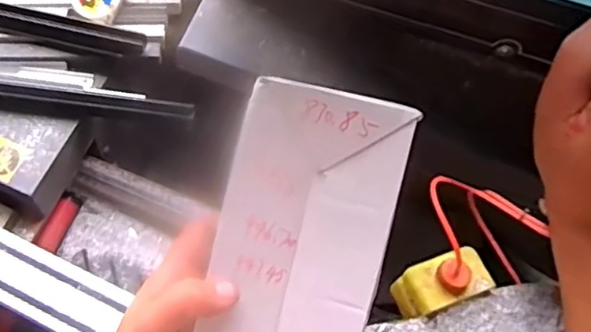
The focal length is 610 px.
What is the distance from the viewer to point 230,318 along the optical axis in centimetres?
36.5

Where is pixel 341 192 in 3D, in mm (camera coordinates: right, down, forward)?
(24, 14, 353)

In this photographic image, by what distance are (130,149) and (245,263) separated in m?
0.693

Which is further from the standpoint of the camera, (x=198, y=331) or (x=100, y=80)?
(x=100, y=80)

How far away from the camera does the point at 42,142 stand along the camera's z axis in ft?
2.405

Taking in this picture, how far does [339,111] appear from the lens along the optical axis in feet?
1.133

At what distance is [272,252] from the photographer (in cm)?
35.9

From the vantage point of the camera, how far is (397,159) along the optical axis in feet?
1.134

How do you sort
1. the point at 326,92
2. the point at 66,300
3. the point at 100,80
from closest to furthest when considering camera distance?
1. the point at 326,92
2. the point at 66,300
3. the point at 100,80

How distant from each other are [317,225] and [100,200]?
547 millimetres

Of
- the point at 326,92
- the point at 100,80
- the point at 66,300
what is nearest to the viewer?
the point at 326,92

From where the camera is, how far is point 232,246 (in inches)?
14.11

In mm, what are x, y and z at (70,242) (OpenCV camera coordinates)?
(-308, 106, 805)

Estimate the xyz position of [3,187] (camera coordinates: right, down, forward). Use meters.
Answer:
(-0.359, 0.028, 0.709)

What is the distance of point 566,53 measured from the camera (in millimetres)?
310

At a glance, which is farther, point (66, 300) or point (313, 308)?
point (66, 300)

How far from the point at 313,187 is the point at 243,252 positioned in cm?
5.5

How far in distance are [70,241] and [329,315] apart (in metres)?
0.553

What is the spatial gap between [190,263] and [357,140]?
128mm

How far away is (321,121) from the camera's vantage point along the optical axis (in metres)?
0.347

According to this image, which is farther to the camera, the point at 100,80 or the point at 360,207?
the point at 100,80

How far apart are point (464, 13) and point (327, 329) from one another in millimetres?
205

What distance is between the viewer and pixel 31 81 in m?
0.761
